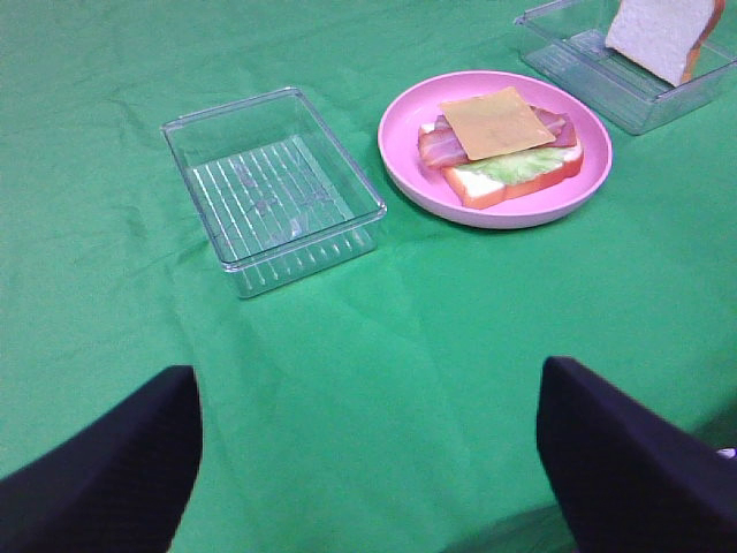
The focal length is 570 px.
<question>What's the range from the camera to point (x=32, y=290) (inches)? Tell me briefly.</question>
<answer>17.7 inches from the camera.</answer>
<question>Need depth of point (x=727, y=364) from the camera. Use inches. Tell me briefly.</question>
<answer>Roughly 15.9 inches from the viewpoint.</answer>
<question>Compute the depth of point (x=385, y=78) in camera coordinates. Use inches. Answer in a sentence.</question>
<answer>Point (x=385, y=78) sits about 25.2 inches away.</answer>
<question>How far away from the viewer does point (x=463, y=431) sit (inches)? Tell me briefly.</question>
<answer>14.6 inches or so.</answer>
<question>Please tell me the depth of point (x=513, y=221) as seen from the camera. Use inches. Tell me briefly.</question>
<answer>About 18.4 inches.</answer>
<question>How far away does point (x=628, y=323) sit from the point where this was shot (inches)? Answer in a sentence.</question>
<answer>It's roughly 16.8 inches from the lens.</answer>
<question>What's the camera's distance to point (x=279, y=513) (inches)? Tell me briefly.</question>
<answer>About 13.4 inches.</answer>
